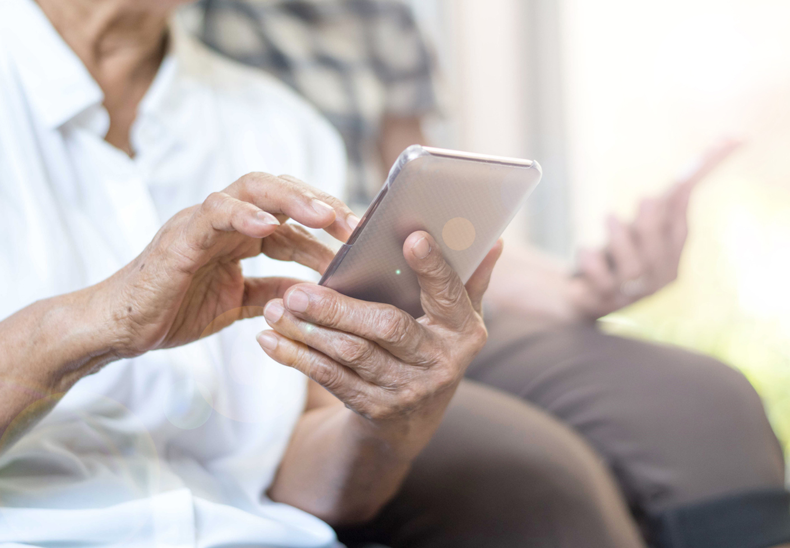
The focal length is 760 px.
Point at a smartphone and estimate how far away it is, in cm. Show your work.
Position in the image: (436, 211)
Opposite edges: (332, 288), (531, 160)
Span in pixels = sqrt((531 - 332)^2 + (288 - 160)^2) = 237 px
True span: about 12.8 cm
Distance from the camera = focal length * true span / span in pixels = 760 * 12.8 / 237 = 41.0 cm
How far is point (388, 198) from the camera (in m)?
0.39
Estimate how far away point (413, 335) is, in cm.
42.1
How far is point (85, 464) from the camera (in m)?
0.51
